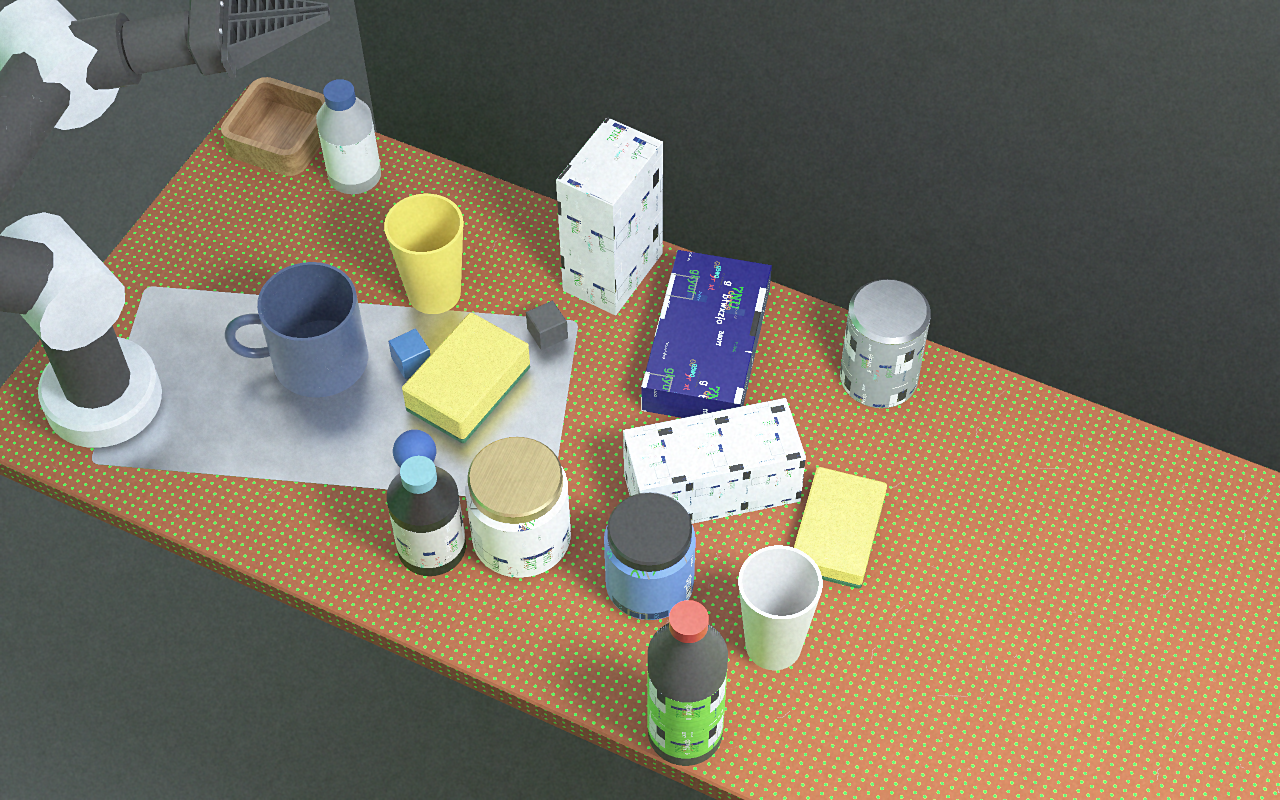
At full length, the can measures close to 0.12m.
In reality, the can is 0.07m wide.
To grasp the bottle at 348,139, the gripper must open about 0.05m.
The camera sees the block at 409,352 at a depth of 1.84m.
